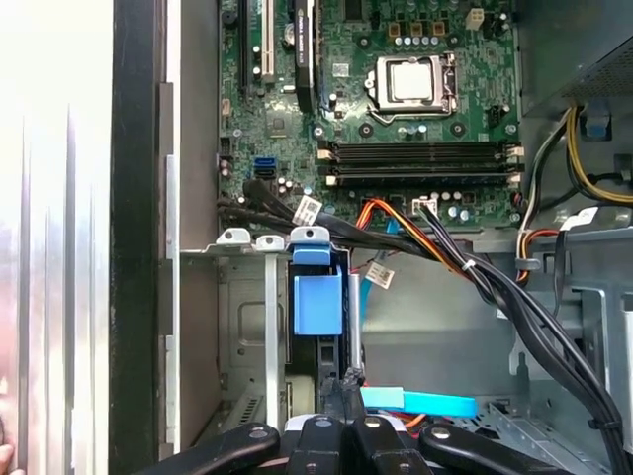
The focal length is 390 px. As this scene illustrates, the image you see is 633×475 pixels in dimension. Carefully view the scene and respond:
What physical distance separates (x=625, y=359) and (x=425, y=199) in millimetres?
163

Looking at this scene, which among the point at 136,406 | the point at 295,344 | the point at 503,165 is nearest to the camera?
the point at 136,406

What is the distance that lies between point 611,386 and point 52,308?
16.04 inches

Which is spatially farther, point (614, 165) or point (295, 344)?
point (614, 165)

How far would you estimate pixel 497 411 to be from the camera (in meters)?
0.300

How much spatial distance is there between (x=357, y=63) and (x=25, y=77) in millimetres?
291

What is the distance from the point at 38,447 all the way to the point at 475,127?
1.477 ft

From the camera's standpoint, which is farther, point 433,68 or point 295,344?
point 433,68

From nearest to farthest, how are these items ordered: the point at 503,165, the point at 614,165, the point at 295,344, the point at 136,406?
1. the point at 136,406
2. the point at 295,344
3. the point at 503,165
4. the point at 614,165

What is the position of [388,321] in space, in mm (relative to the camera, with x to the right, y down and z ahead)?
(60, 66, 327)

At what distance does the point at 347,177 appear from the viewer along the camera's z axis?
0.294m

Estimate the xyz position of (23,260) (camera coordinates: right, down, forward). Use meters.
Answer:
(-0.252, 0.016, 0.332)

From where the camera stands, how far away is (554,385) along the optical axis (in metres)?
0.286

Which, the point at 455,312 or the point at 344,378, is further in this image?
the point at 455,312

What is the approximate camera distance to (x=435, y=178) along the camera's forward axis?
0.962ft

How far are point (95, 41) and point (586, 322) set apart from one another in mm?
478

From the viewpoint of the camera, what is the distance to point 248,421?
0.851ft

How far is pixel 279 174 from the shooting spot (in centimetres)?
31.5

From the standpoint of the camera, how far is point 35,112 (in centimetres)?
33.9

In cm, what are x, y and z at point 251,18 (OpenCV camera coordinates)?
(-5.4, -18.4, 32.0)

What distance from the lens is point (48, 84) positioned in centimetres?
34.0

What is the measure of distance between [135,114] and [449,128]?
0.803 ft

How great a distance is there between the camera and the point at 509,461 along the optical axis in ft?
0.304
